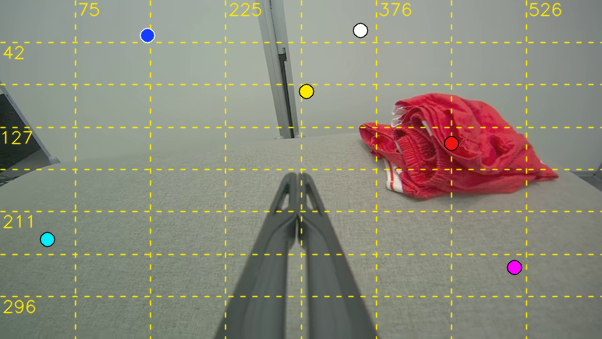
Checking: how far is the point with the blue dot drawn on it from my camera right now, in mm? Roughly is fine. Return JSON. {"result_mm": 649}
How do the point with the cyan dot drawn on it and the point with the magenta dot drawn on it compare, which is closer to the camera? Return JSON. {"result": "point with the magenta dot drawn on it"}
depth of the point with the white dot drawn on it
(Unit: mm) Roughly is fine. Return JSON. {"result_mm": 599}
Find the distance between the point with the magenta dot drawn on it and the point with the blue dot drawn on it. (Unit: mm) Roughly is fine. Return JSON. {"result_mm": 897}
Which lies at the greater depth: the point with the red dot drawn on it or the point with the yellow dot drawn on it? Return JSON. {"result": "point with the yellow dot drawn on it"}
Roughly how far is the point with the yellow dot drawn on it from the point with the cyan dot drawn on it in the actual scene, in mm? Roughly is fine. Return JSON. {"result_mm": 627}
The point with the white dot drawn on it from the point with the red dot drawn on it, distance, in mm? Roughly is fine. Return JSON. {"result_mm": 485}
